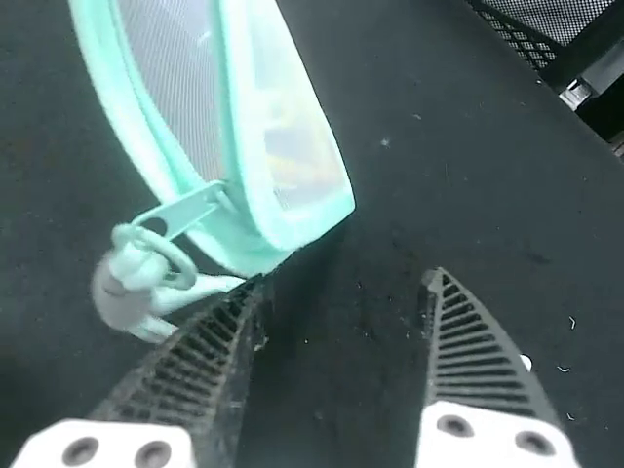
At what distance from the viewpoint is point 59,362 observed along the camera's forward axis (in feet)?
0.738

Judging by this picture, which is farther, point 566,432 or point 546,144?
point 546,144

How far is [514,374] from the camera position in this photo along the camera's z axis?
0.092 metres

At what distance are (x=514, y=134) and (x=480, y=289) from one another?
0.146m

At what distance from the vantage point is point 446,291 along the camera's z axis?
0.122 m

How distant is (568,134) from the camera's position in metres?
0.380

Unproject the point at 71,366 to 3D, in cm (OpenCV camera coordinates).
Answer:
(-11.9, 7.0, 22.5)

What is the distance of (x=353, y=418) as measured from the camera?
0.247m

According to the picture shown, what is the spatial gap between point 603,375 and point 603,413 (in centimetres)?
2.5

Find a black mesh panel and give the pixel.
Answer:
[546, 24]

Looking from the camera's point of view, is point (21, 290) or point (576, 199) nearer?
point (21, 290)

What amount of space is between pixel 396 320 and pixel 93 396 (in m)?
0.173

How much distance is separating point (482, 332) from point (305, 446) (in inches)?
6.52

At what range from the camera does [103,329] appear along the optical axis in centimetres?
23.6

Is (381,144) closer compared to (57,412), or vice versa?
(57,412)

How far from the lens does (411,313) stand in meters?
0.281

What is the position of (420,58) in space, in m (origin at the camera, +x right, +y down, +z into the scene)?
(0.096, -0.142, 0.375)

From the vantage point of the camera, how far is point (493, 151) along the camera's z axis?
1.158ft
